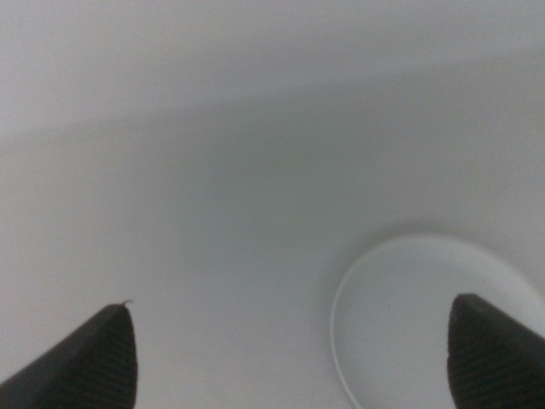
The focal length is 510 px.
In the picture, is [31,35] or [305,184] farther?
[305,184]

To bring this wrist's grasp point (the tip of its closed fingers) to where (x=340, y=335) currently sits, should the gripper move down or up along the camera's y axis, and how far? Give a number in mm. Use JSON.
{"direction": "down", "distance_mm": 76}

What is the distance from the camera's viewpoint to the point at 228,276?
1.437 ft

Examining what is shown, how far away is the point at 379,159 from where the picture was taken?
1.712 feet

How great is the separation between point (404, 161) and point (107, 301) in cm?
31.2

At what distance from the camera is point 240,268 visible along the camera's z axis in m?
0.443

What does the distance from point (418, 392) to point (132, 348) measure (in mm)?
328

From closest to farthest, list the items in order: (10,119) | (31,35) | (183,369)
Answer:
(183,369)
(31,35)
(10,119)

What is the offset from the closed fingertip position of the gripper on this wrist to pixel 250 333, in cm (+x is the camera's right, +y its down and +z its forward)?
(-2.4, 7.4, 29.3)

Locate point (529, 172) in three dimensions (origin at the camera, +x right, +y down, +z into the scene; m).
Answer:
(0.262, -0.033, 0.521)

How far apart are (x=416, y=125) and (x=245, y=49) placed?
198mm

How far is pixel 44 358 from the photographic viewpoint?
92 millimetres

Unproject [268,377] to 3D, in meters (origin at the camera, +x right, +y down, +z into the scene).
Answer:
(-0.003, 0.133, 0.394)

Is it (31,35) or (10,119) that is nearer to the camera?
(31,35)

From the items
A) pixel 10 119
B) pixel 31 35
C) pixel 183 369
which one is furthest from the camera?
pixel 10 119

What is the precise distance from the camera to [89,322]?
106 millimetres

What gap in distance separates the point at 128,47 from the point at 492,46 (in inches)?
16.54

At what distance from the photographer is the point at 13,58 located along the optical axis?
43.3 centimetres

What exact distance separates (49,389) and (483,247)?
0.449 metres

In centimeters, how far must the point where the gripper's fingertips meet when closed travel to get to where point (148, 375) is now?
30.7

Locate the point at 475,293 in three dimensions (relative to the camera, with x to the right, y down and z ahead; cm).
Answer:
(17.3, 7.6, 43.8)

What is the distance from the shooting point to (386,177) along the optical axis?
0.509 meters

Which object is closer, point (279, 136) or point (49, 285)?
point (49, 285)

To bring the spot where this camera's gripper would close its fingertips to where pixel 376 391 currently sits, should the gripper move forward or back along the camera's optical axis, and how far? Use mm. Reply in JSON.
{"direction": "forward", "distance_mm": 269}

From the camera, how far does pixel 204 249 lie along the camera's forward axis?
45.1 centimetres

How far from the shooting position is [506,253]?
466mm

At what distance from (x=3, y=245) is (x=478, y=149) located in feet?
1.520
